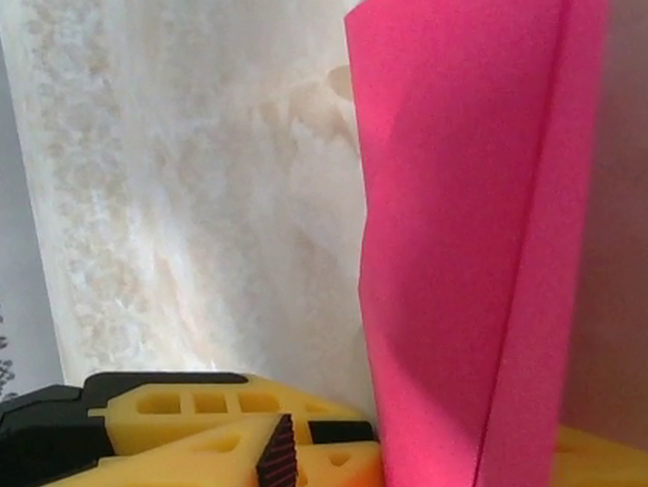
camera to the spot at x=557, y=245 distance pls
Answer in inches. Return JSON.
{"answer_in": 3.4}
Please identify which of the spot at x=36, y=483 and the spot at x=137, y=198 is nearest the camera. Return JSON.
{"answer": "spot at x=36, y=483"}
In this photo, does the spot at x=511, y=179 lie less than 2 in from the point the shot was taken from? Return JSON.
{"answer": false}
If you stretched a string from the spot at x=422, y=453 straight to the spot at x=370, y=275, how long would it be (inches)? Return JSON.
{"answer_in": 1.4}
